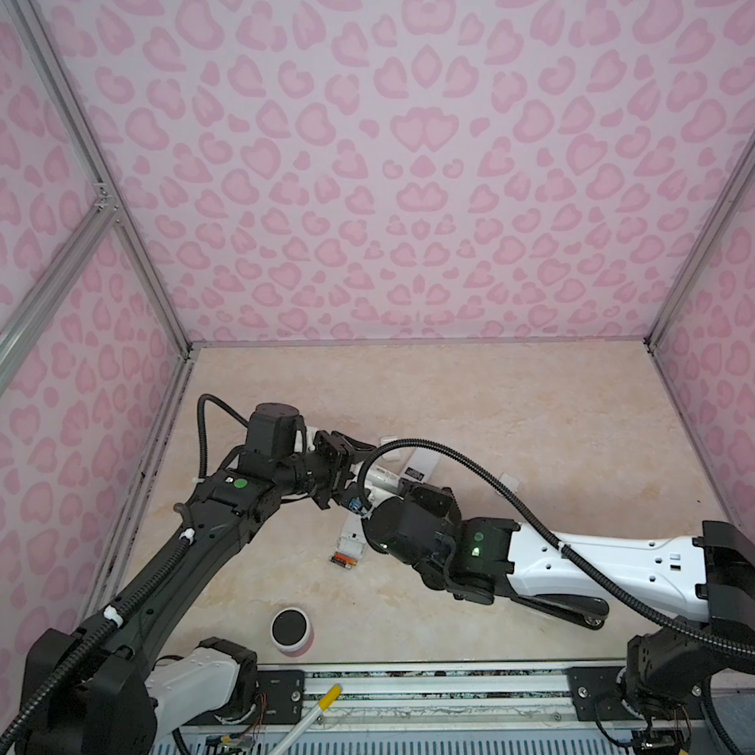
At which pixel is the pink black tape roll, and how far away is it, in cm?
(291, 630), 76.6 cm
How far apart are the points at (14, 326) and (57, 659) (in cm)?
51.1
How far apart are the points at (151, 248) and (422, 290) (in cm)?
59.3
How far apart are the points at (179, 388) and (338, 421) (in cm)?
40.5
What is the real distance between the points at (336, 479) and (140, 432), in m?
0.606
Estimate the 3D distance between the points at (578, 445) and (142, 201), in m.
1.013
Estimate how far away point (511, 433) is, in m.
1.058
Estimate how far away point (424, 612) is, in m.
0.833
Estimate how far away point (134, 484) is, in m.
1.035
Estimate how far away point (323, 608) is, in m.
0.835
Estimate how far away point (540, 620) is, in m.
0.828
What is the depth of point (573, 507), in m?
0.950
